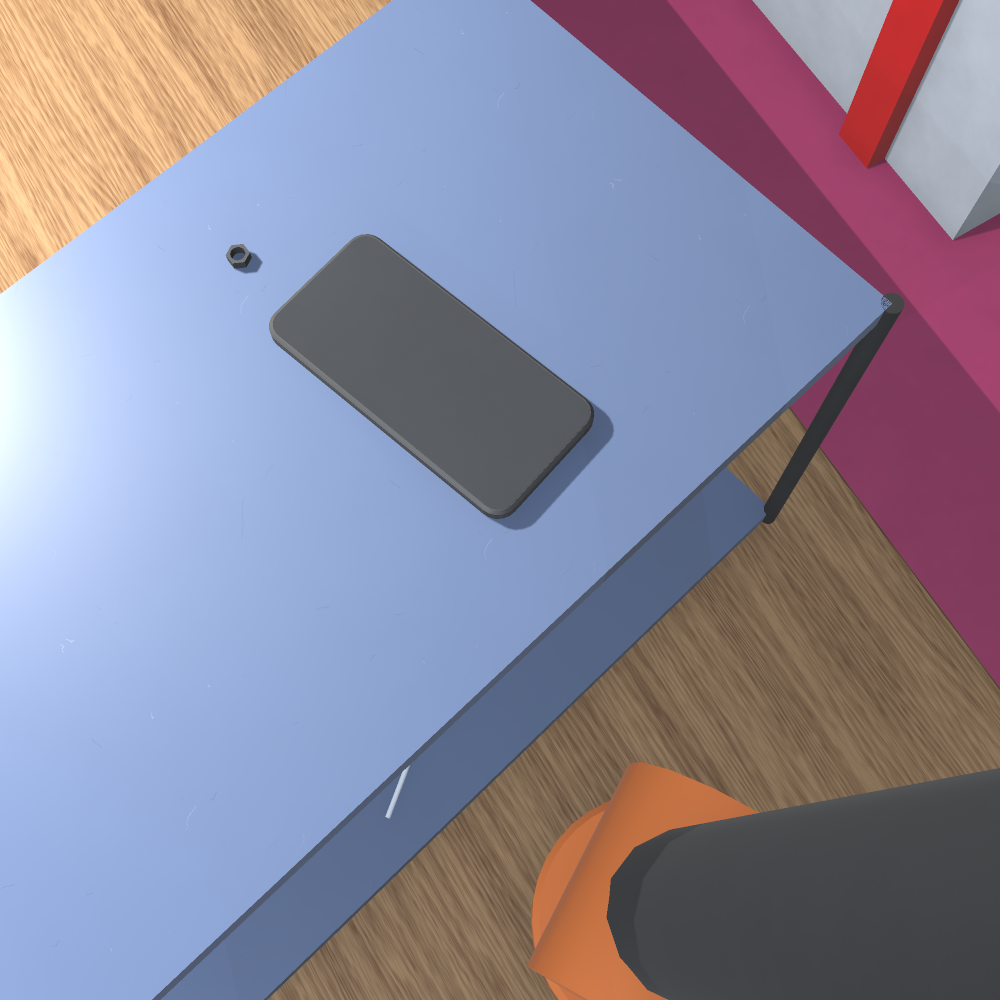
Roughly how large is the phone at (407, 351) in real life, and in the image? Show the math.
True span ≈ 14.2 cm
Opposite edges: (314, 275), (552, 470)
Apparent span = √((552 - 314)² + (470 - 275)²) = 308 px
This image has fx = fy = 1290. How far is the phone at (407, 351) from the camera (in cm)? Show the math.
Distance = focal length · true span / apparent span = 1290 · 14.2 / 308 = 59.5 cm
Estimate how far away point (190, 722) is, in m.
0.520
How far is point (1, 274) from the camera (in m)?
0.924
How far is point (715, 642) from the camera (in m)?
0.831
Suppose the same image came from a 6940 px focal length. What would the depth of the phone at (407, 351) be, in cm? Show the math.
Distance = focal length · true span / apparent span = 6940 · 14.2 / 308 = 320.0 cm
